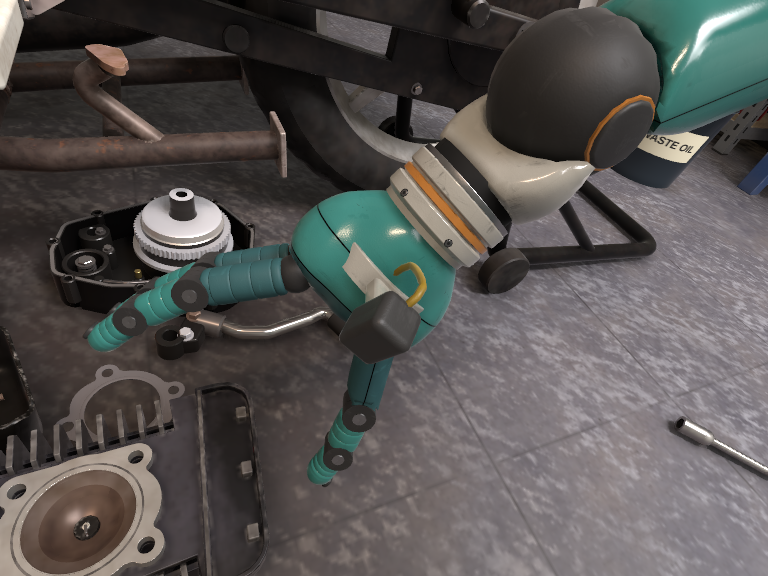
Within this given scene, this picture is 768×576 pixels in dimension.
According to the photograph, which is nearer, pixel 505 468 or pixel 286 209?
pixel 505 468

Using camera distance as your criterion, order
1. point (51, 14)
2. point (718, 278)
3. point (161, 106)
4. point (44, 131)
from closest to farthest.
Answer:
point (51, 14)
point (44, 131)
point (161, 106)
point (718, 278)

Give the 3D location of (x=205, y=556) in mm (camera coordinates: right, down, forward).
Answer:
(-106, 159, 261)

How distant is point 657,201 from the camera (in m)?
1.034

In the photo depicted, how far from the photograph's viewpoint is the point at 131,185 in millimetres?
609

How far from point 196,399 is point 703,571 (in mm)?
487

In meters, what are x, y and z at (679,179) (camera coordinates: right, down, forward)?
(0.791, -0.291, 1.180)

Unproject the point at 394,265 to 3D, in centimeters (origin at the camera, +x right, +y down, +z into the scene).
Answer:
(0.5, -1.0, 20.0)

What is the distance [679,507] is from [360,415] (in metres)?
0.412

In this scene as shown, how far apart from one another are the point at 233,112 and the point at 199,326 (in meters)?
0.542

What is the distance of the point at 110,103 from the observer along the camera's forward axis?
0.377 m

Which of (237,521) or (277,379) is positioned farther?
(277,379)

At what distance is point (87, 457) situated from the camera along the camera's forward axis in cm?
28.2

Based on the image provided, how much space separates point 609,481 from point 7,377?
0.581m

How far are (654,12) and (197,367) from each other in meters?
0.436

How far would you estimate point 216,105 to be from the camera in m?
0.834

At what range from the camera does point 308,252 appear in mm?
202

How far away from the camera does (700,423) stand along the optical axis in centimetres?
55.4

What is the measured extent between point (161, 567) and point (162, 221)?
320mm

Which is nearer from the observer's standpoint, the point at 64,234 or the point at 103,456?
the point at 103,456

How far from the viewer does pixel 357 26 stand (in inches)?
57.86

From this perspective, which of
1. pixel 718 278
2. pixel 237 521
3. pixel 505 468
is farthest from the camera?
pixel 718 278

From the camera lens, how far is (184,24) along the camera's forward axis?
0.377 metres
